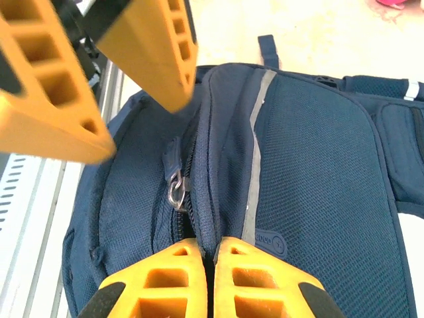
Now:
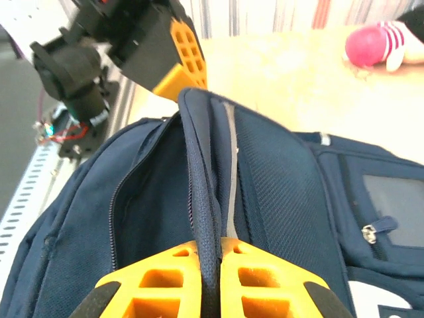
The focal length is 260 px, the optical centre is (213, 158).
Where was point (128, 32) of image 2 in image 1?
out of view
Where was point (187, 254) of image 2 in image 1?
on the gripper
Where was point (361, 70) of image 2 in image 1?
[389, 10]
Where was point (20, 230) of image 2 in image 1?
[14, 212]
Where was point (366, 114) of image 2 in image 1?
[397, 62]
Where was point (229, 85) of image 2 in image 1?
[235, 37]
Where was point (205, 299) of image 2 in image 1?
on the gripper
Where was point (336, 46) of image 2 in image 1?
out of view
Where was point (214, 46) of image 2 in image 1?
out of view
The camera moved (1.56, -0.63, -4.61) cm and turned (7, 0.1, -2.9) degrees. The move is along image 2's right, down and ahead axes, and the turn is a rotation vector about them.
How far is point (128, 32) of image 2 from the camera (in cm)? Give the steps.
Match in image 1: out of view, so can't triangulate
Depth: about 19.4 cm
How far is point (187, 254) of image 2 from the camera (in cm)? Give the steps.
Match in image 1: it moves with the camera, so can't triangulate
Depth: about 8.0 cm
